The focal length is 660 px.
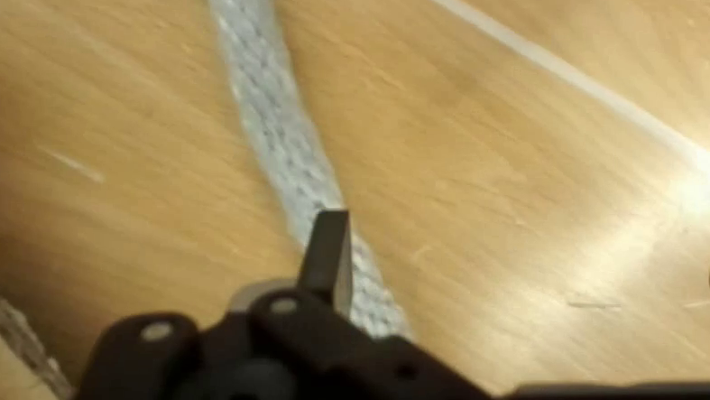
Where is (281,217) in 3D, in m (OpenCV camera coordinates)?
(-0.022, 0.005, 0.203)

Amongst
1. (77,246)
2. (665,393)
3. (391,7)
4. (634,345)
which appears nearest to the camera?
(665,393)

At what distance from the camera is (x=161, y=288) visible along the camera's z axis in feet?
0.691

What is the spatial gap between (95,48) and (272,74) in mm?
46

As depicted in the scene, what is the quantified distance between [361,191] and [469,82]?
46 millimetres

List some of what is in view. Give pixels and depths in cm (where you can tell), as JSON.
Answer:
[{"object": "wooden tabletop", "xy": [462, 152], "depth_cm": 19.7}, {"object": "braided rope", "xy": [255, 53]}]

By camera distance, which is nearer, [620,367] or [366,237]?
[366,237]

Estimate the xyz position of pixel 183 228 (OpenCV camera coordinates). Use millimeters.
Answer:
(-50, 9, 203)

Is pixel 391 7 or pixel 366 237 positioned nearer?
pixel 391 7

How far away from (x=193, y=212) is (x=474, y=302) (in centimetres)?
9.4

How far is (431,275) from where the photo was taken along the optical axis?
0.698ft

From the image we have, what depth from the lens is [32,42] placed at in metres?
0.183

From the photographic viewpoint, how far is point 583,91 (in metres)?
0.192

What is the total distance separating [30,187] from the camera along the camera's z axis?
0.648 feet

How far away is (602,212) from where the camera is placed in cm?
20.7

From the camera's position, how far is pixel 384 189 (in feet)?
0.659

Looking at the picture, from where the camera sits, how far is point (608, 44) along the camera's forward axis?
18.7cm
